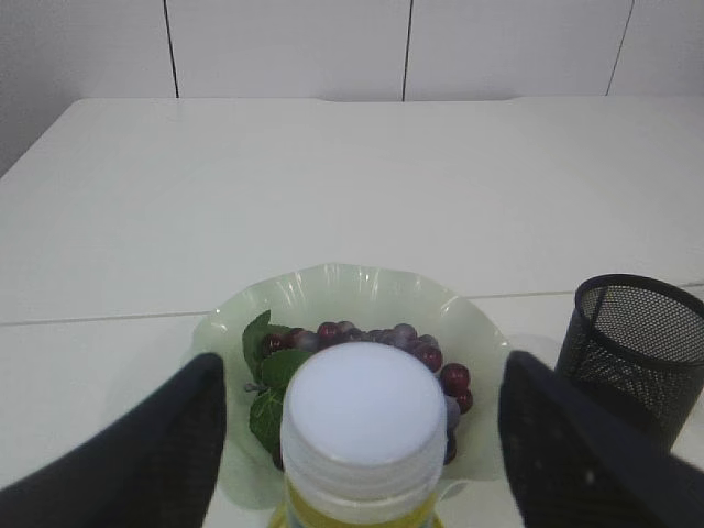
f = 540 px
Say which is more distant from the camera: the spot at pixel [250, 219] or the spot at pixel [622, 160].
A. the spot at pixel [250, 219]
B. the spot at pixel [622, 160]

B

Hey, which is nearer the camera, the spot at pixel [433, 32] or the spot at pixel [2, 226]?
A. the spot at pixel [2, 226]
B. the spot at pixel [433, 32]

A

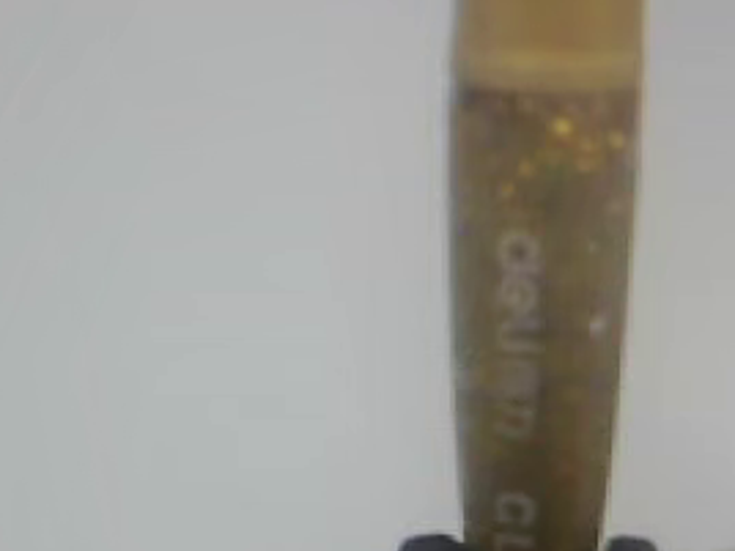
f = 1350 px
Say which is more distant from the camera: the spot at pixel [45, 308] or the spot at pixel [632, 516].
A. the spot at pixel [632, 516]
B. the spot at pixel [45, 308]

B

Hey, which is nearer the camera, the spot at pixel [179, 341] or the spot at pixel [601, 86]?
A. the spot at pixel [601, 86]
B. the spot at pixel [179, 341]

A

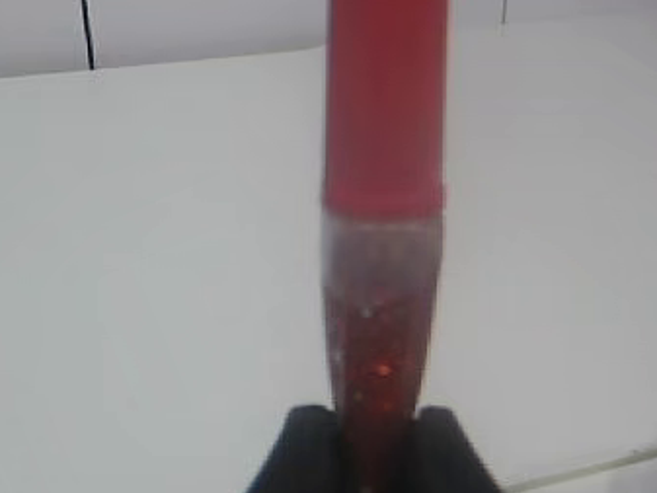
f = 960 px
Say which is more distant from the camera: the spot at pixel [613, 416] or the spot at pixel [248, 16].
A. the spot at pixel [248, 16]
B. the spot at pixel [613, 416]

A

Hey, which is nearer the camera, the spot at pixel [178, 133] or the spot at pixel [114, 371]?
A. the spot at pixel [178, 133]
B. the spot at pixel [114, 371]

B

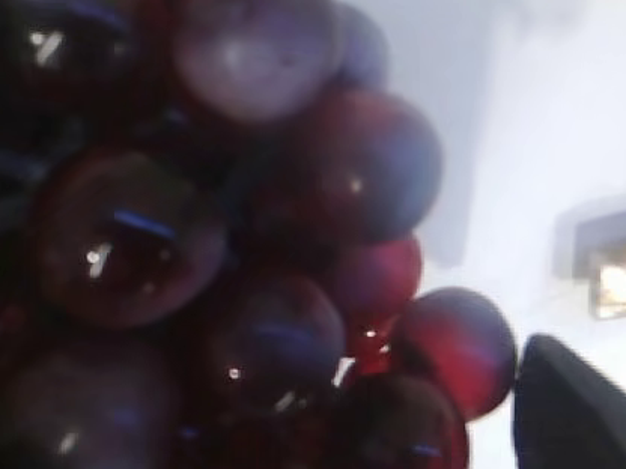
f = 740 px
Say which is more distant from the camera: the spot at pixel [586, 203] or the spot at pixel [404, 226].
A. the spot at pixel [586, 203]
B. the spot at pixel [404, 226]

A

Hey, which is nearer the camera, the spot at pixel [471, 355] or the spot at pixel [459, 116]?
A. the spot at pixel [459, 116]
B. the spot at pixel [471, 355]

B

